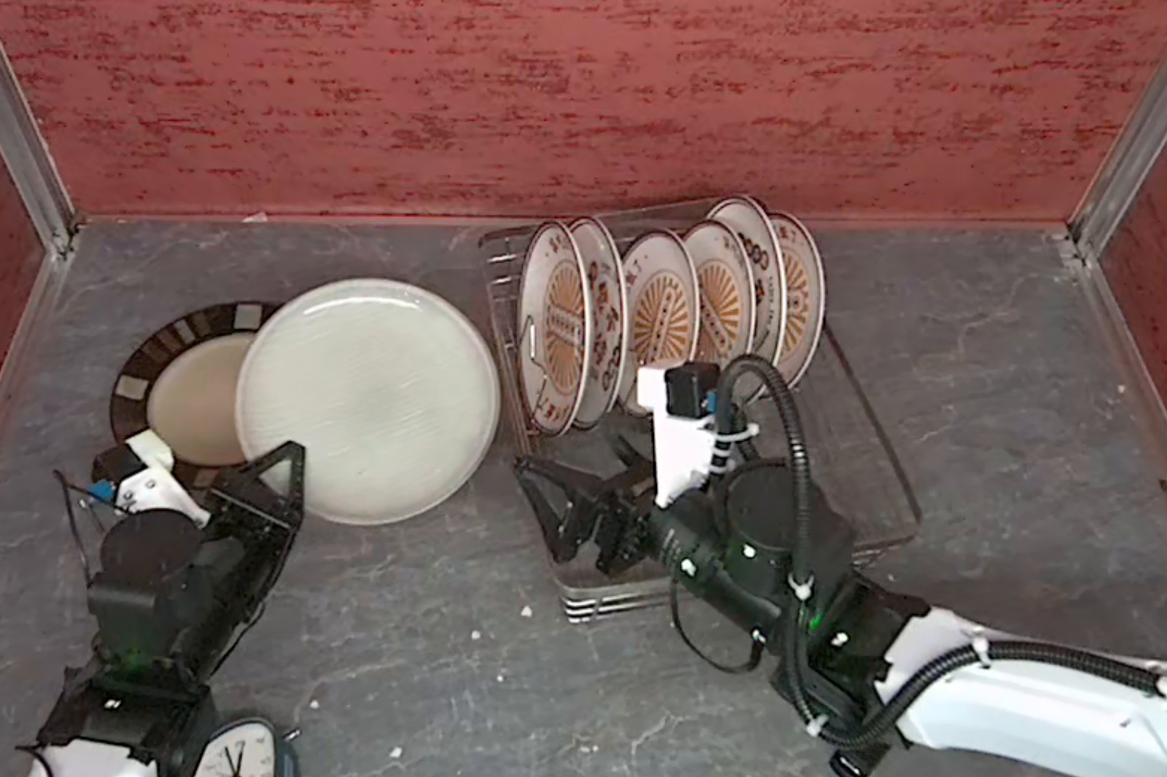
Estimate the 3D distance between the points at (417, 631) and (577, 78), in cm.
57.4
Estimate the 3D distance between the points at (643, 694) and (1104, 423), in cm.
56.0
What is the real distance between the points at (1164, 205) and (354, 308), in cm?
88.9
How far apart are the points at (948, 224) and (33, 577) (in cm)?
104.2
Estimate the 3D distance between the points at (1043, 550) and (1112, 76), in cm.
50.9
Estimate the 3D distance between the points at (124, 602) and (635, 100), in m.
0.744
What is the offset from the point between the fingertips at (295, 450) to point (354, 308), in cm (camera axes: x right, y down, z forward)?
3.9, -11.1, 4.8
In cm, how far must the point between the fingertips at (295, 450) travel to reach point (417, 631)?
20.7
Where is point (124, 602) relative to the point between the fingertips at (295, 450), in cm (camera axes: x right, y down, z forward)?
-4.8, 6.0, -22.6
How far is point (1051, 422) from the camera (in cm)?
108.1
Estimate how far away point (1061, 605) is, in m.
0.961
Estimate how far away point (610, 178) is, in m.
1.245
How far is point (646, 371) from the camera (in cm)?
70.3
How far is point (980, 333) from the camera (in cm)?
116.3
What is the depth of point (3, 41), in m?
1.103
